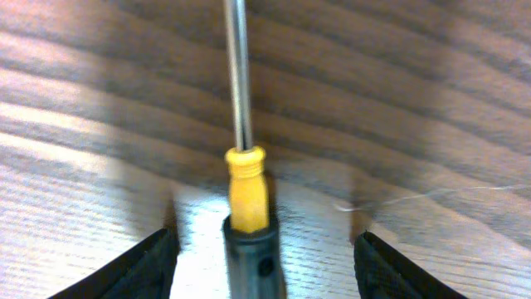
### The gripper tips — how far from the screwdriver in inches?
0.8 in

